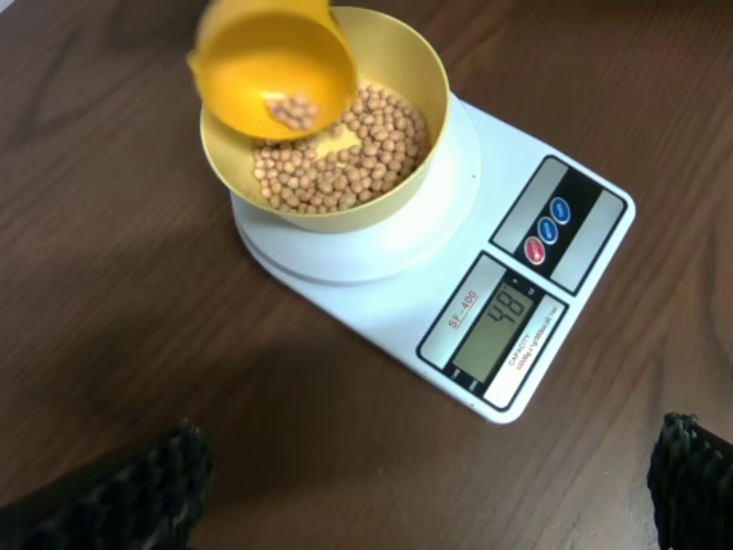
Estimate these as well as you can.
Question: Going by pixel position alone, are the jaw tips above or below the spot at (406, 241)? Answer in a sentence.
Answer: In the photo, the jaw tips are below the spot at (406, 241).

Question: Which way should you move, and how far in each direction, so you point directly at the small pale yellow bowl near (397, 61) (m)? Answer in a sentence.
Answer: The sideways and vertical offset from the gripper's axis to the small pale yellow bowl near (397, 61) is 0.019 m left and 0.058 m up.

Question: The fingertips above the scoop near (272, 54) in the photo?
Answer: No.

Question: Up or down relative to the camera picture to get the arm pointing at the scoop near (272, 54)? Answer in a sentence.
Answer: To line up on the scoop near (272, 54), the camera view shows the gripper should go up.

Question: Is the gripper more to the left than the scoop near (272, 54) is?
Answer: no

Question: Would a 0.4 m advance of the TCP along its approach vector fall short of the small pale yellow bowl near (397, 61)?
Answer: no

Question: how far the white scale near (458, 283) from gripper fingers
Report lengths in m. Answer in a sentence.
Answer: The white scale sits 0.172 m from the gripper's fingertips.

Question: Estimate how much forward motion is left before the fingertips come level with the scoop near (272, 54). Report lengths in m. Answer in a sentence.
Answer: The remaining forward travel before the fingers are even with the scoop near (272, 54) is 0.176 m.

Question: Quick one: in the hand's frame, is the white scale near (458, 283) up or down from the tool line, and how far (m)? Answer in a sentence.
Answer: In the tool frame, the vertical correction needed to align with the white scale near (458, 283) is 0.048 m down.

